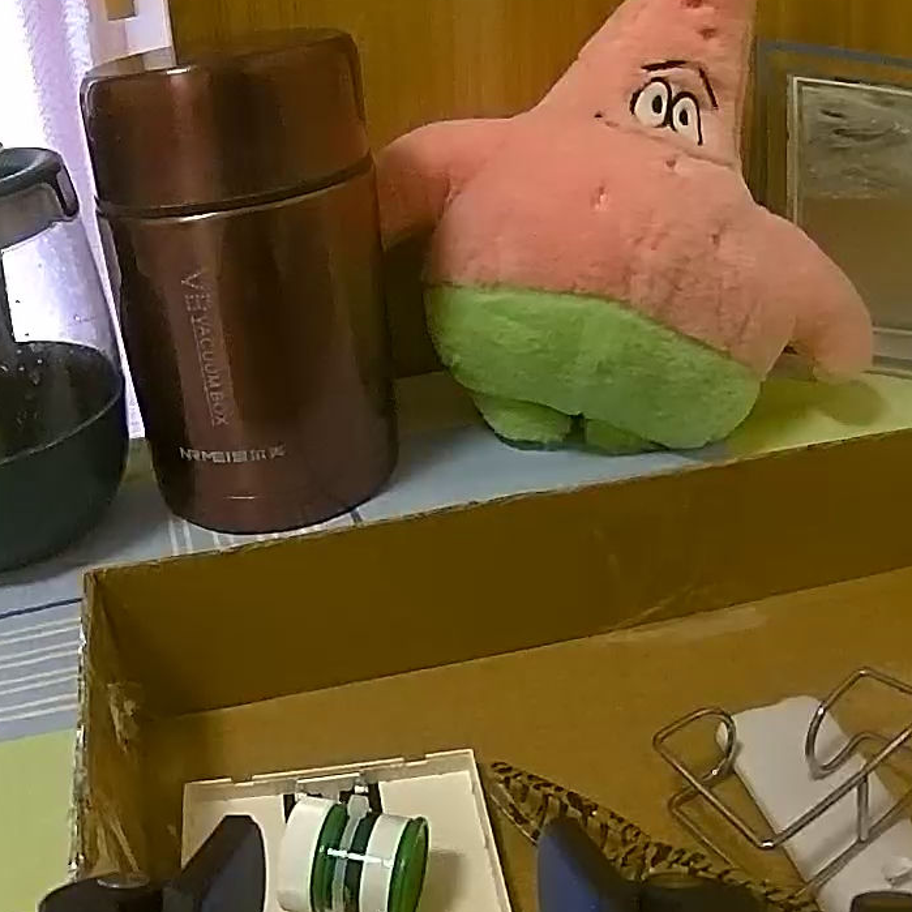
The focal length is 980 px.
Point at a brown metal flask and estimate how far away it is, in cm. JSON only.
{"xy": [232, 168], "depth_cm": 32.1}
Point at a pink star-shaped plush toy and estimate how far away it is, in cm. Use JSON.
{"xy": [609, 281], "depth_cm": 36.0}
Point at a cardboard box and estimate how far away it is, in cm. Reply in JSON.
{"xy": [544, 628], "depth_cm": 32.5}
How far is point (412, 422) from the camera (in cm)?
46.3
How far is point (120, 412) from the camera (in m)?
0.393
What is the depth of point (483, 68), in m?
0.414
